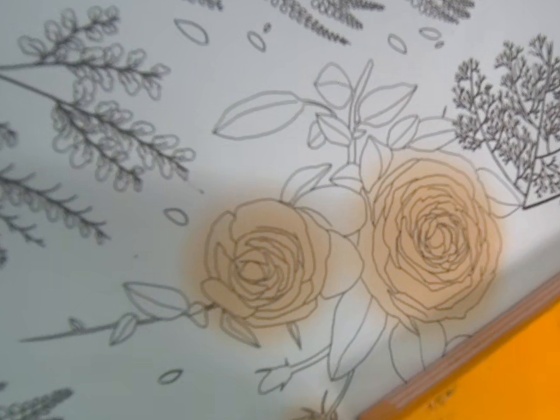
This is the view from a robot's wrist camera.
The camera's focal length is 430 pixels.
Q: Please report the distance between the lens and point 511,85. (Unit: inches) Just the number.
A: 4.5
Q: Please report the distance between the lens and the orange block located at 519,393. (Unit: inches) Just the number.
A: 3.3
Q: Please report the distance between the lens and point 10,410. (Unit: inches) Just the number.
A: 3.3
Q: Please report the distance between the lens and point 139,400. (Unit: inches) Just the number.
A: 3.5
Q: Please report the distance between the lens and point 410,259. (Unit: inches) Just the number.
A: 4.0
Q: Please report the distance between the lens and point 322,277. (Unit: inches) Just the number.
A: 3.8
